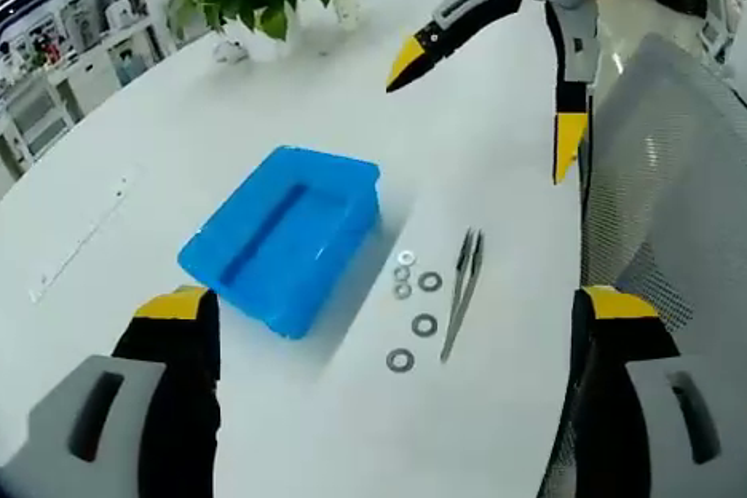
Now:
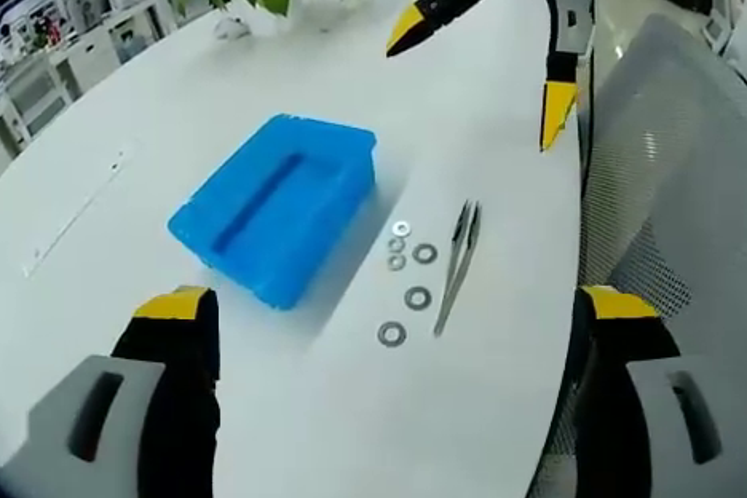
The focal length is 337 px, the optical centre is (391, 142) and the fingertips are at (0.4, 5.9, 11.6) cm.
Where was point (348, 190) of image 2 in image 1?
[354, 222]
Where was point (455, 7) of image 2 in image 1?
[456, 38]
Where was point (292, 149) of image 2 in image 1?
[296, 179]
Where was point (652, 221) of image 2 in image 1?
[650, 237]
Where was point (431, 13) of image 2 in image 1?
[432, 45]
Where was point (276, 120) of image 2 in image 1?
[279, 151]
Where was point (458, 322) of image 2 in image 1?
[464, 347]
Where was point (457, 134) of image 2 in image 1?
[459, 163]
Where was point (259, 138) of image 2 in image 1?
[263, 169]
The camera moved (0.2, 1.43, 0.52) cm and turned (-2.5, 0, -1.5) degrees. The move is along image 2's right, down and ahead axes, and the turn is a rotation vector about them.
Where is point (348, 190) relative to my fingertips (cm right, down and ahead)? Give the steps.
Same point in image 1: (354, 222)
Lens distortion: small
Corrected for the turn = (354, 222) rotated by (2.5, 0, 1.5) degrees = (352, 206)
Parallax in y = 206 - 190 = 16 px
Pixels from centre = 206 - 142 = 64 px
Depth = (focal length · move down - pixels from centre · move ahead) / parallax = (337 · 1.43 - 64 · 0.52) / 16 = (481.91 - 33.28) / 16 = 448.63 / 16 = 28.0 cm
Right of the camera = (x - centre x) · depth / focal length = (348 - 391) · 28.0 / 337 = -3.6 cm
Down from the camera = (y - centre y) · depth / focal length = (190 - 142) · 28.0 / 337 = 4.0 cm
From the fingertips = (right, down, depth) - fingertips = (-3.6, 4.0, 28.0) - (0.4, 5.9, 11.6) = (-4.0, -1.9, 16.4) cm
If I closed now, would that point be between the fingertips? no
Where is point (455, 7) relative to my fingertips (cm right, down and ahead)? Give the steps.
Same point in image 1: (456, 38)
Lens distortion: too large to triangulate
Depth by eye ≈ 26.2 cm
Right of the camera ≈ 5.4 cm
Down from the camera ≈ -11.3 cm
From the fingertips = (right, down, depth) - fingertips = (5.4, -11.3, 26.2) - (0.4, 5.9, 11.6) = (5.0, -17.2, 14.6) cm
If I closed now, would that point be between the fingertips? no
